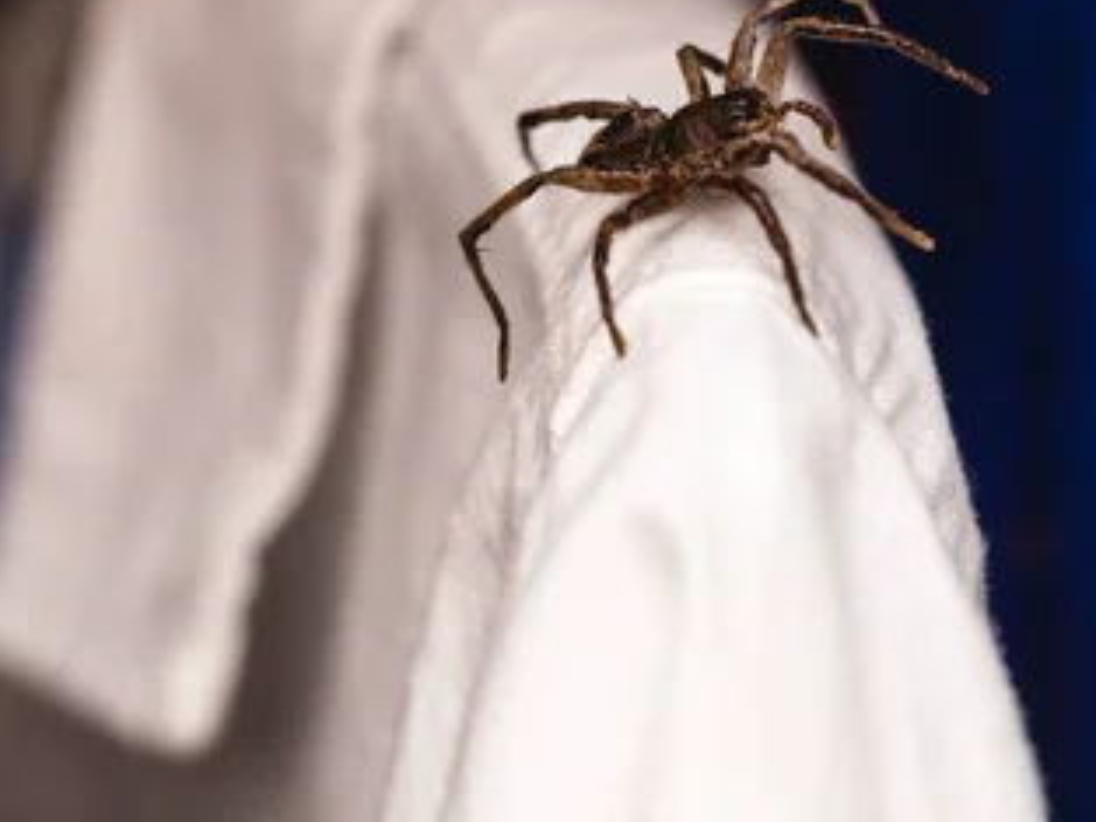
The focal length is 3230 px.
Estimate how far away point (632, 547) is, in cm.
36.4
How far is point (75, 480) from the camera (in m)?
0.513
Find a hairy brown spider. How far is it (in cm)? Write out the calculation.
Pixel: (705, 145)
Edges: (467, 264), (908, 40)
Size in the image = sqrt((908 - 467)**2 + (264 - 40)**2) = 495 px
Physical size ~ 6.0 cm
Depth = focal length * physical size / size in the image = 3230 * 6.0 / 495 = 39.2 cm
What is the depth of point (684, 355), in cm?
37.1
